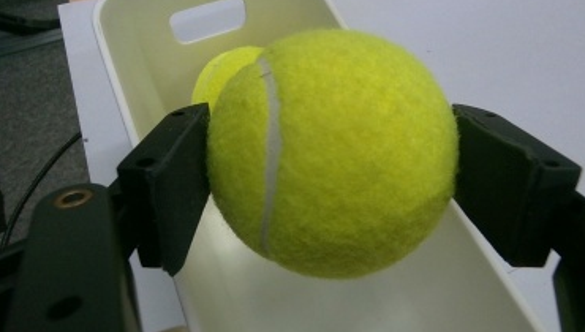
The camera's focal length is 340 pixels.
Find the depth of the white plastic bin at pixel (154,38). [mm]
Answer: ~183 mm
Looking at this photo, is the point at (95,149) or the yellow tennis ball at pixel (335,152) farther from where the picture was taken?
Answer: The point at (95,149)
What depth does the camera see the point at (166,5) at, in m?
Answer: ~0.17 m
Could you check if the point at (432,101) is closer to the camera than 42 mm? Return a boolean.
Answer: False
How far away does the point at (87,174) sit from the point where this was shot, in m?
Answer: ~0.97 m
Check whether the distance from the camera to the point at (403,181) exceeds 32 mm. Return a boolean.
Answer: True
